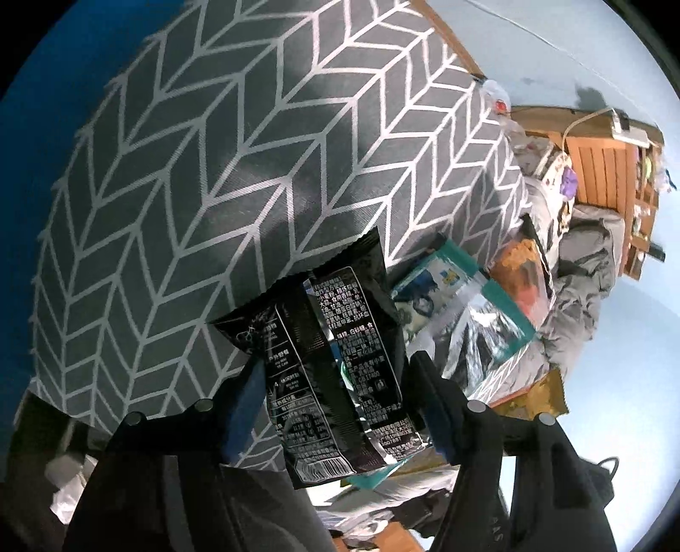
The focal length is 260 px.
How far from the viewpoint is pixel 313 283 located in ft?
0.351

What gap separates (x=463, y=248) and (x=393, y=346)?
5.13 inches

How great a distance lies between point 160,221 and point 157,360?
0.259 ft

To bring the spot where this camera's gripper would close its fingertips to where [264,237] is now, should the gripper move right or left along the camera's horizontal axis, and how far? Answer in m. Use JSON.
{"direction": "left", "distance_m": 0.036}

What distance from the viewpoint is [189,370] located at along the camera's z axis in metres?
0.131

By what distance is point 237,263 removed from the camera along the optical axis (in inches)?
4.83

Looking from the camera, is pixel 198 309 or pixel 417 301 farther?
pixel 417 301

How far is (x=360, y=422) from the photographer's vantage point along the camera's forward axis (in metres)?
0.096

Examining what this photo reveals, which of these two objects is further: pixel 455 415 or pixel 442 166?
pixel 442 166

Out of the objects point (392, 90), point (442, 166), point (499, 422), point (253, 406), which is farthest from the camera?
point (442, 166)

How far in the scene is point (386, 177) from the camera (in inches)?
5.45

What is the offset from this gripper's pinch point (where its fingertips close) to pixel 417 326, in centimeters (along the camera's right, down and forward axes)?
(4.7, -1.1, 1.6)

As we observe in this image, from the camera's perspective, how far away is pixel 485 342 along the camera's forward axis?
0.133 metres

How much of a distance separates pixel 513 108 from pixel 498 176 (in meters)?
1.253

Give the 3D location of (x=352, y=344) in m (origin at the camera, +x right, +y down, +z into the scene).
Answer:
(0.006, 0.023, 0.102)

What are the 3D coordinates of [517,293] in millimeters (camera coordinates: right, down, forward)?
(125, 5, 150)

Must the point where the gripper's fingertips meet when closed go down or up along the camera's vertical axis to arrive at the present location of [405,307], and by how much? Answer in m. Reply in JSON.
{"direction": "up", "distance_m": 0.022}

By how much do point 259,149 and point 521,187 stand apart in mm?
243

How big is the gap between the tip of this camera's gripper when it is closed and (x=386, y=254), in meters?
0.069

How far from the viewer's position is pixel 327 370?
0.333 ft

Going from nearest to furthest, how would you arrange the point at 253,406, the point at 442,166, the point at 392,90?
the point at 253,406
the point at 392,90
the point at 442,166

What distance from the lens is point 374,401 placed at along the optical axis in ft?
0.318

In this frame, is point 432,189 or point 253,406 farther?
point 432,189

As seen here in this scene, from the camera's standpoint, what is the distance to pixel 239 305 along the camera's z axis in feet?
0.431

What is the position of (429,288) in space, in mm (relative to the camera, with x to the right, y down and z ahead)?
(56, 1, 152)

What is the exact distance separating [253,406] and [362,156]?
0.426 feet

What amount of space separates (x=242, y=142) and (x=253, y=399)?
109mm
